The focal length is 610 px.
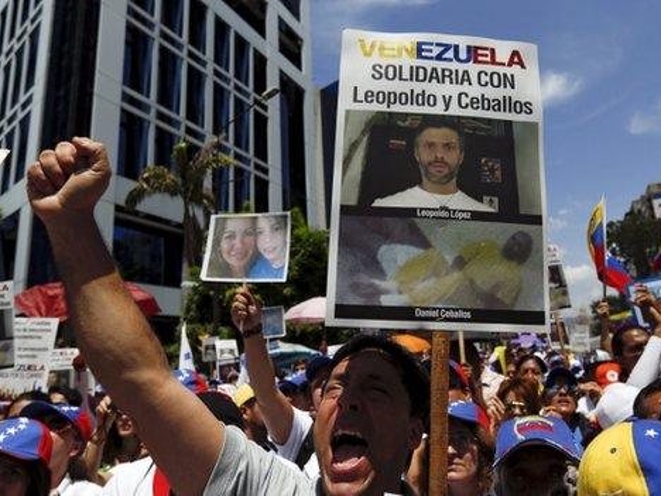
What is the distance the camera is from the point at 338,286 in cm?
253

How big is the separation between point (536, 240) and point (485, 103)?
0.70m

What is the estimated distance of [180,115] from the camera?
32.6 meters

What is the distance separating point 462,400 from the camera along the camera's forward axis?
12.1 ft

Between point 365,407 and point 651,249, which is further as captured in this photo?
point 651,249

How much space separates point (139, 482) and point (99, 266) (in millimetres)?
1827

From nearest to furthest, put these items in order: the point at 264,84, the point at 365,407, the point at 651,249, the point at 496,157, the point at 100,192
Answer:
1. the point at 100,192
2. the point at 365,407
3. the point at 496,157
4. the point at 264,84
5. the point at 651,249

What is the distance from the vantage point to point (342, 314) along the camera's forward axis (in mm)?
2521

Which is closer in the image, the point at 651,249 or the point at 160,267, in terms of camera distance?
the point at 160,267

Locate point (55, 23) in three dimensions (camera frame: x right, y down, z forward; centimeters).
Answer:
(-1284, -1051, 2861)

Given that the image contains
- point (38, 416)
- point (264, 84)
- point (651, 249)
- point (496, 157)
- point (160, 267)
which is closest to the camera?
point (496, 157)

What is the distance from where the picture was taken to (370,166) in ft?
8.79

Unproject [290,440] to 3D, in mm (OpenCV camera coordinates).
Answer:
(-238, 1142, 3617)

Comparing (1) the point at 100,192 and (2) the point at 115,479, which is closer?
(1) the point at 100,192

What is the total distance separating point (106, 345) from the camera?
1.45m

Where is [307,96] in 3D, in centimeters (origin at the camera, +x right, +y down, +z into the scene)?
(-176, -1150, 4625)

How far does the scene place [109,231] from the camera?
89.2 feet

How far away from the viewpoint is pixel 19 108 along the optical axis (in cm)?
2959

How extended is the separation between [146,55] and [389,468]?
32.7 m

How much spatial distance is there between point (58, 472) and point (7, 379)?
396 centimetres

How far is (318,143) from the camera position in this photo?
156 feet

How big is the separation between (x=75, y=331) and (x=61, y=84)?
97.2ft

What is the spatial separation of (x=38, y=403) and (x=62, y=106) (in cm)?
2649
